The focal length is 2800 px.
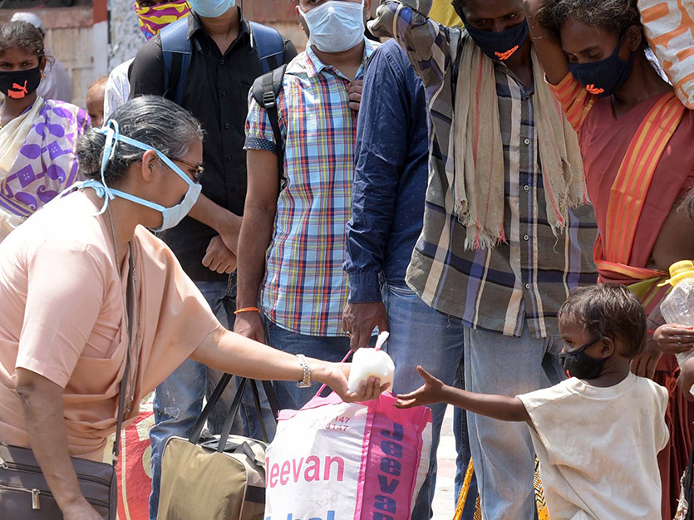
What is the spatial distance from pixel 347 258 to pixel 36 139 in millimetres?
3562

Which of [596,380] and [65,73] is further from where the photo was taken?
[65,73]

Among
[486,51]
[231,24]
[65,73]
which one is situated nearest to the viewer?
[486,51]

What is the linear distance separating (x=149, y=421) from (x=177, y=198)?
4.90 meters

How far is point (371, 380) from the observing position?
773 cm

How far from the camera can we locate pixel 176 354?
7736mm

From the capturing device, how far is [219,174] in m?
11.3

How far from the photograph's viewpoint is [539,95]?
8.41m

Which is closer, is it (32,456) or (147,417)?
(32,456)

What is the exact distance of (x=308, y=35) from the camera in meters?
10.3

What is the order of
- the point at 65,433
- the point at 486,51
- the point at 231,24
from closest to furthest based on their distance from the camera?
the point at 65,433
the point at 486,51
the point at 231,24

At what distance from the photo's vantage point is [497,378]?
835 centimetres

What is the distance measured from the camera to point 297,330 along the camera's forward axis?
10.2 m

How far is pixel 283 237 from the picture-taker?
1026 centimetres

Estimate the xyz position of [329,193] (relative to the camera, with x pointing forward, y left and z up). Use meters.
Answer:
(10.11, 0.06, 0.24)

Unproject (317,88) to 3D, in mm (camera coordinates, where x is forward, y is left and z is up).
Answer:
(10142, 108, 621)

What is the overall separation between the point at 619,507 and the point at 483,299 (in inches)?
46.3

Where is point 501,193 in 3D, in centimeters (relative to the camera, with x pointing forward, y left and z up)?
(841, -46, 20)

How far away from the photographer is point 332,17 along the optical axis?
1000 centimetres

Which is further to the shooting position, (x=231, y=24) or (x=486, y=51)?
(x=231, y=24)

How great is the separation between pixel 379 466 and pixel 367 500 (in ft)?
0.38

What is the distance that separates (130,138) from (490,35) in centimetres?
137

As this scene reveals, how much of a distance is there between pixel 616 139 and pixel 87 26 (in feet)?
56.9
